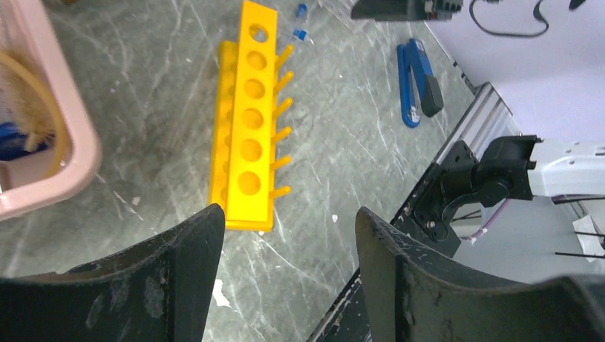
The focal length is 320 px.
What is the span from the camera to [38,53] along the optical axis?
19.3 cm

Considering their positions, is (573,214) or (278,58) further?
(573,214)

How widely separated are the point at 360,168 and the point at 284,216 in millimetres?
143

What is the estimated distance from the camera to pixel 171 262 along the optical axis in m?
0.089

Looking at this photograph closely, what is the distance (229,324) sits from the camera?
349 mm

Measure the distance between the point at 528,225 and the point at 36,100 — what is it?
788 millimetres

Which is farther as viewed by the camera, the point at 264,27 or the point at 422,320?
the point at 264,27

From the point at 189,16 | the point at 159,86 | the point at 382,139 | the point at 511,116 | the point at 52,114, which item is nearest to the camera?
the point at 52,114

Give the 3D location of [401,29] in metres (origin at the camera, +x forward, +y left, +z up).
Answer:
(0.585, -0.182, 0.259)

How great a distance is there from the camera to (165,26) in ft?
1.253

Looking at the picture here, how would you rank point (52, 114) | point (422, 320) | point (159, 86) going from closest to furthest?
point (422, 320)
point (52, 114)
point (159, 86)

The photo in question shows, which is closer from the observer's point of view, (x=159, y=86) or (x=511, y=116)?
(x=159, y=86)

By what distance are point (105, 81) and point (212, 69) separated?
119mm

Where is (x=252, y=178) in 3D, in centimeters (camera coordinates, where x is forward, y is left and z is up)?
(30.2, 4.7, -0.7)

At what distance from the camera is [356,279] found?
43.3 cm

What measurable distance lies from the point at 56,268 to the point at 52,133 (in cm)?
12.5

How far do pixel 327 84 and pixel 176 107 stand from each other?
0.722 ft

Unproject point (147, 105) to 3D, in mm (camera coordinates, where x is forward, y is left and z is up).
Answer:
(355, 172, 73)

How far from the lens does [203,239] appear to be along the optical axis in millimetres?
118

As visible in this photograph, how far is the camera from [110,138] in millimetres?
331

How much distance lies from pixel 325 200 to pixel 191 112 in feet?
0.669

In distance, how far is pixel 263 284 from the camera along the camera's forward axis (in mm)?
374

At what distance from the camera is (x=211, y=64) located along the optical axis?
40.0cm
